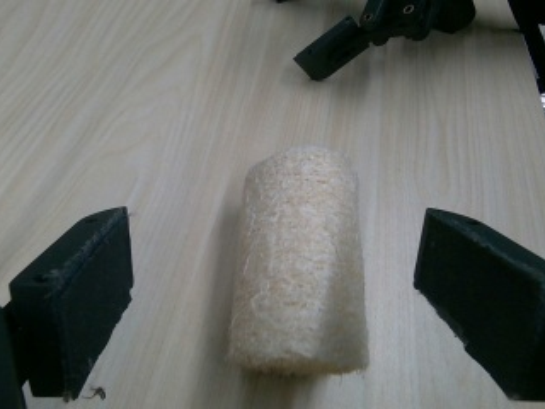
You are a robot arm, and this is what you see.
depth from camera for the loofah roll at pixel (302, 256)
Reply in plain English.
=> From the viewpoint of this photo, the loofah roll at pixel (302, 256) is 123 mm away.
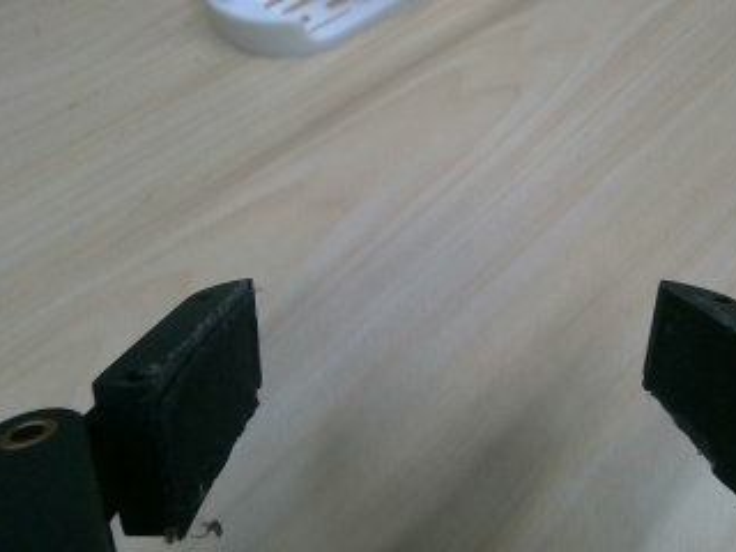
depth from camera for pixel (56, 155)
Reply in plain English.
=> From the viewpoint of this photo, pixel (56, 155) is 183 mm away.
